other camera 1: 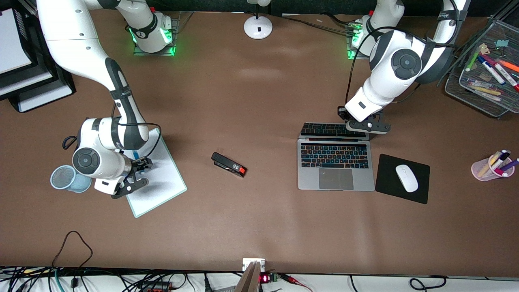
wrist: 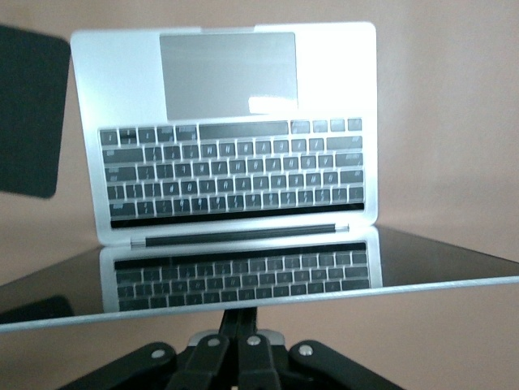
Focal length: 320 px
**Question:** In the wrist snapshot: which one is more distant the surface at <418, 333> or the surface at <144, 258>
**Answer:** The surface at <418, 333>.

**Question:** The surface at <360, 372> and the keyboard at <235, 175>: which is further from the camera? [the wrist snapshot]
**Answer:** The keyboard at <235, 175>.

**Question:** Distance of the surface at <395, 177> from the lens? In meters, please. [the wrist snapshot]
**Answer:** Approximately 0.351 meters.

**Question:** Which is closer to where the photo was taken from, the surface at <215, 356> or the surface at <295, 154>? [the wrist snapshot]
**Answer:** The surface at <215, 356>.

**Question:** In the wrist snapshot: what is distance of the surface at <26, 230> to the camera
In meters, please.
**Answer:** Approximately 0.327 meters.

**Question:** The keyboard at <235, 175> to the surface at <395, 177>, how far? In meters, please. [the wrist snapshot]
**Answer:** Approximately 0.178 meters.

